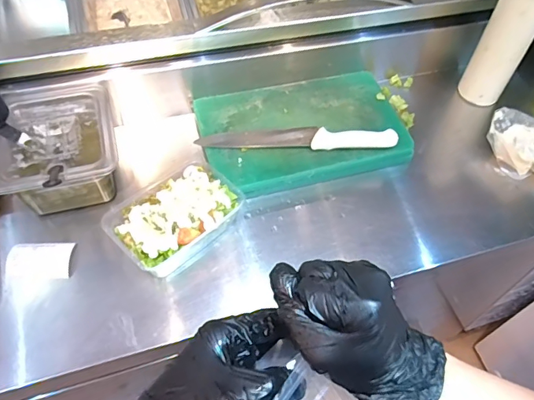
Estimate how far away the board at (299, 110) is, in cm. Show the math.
Endpoints: (203, 152), (400, 118)
Real size ≈ 32.6 cm
Size in pixels = √((400 - 203)² + (152 - 118)²) = 200 px
Focal length ≈ 450 px
Distance = focal length × real size / size in pixels = 450 × 32.6 / 200 = 73.3 cm
